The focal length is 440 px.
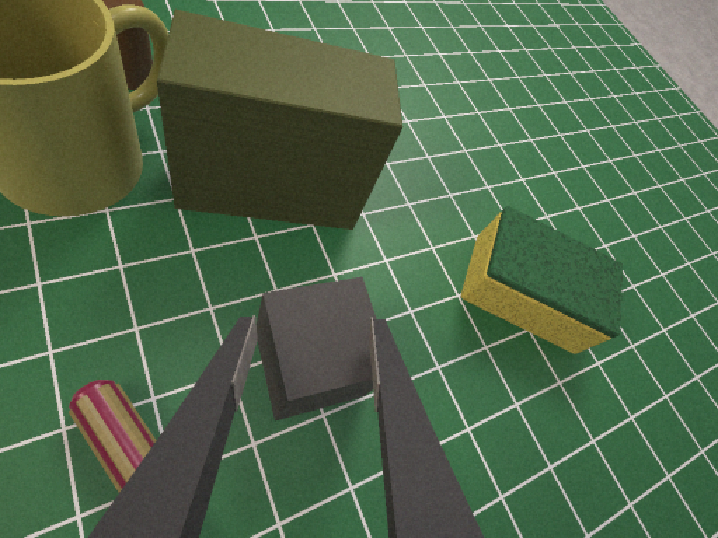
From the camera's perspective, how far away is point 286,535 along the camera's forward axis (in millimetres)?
199

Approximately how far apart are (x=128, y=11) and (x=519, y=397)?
297 millimetres

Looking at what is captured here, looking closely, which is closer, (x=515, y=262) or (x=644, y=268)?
(x=515, y=262)

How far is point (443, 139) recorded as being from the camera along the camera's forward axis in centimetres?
35.4

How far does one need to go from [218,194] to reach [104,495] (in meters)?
0.155

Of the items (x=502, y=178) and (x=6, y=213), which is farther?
(x=502, y=178)

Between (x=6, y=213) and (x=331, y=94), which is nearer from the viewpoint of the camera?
(x=331, y=94)

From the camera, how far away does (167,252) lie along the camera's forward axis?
0.806 ft

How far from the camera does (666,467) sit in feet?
0.885

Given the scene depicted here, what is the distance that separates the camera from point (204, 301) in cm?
23.8

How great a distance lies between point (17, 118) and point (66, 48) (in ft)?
0.247

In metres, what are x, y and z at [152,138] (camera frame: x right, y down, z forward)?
(-0.131, -0.083, 0.278)

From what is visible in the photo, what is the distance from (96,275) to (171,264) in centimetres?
3.7

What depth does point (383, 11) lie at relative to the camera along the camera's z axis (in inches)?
16.33

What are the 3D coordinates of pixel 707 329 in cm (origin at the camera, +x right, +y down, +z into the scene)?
(26.6, 4.7, 33.6)

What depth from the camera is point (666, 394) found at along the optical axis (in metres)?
0.296

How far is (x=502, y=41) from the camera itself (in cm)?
44.9
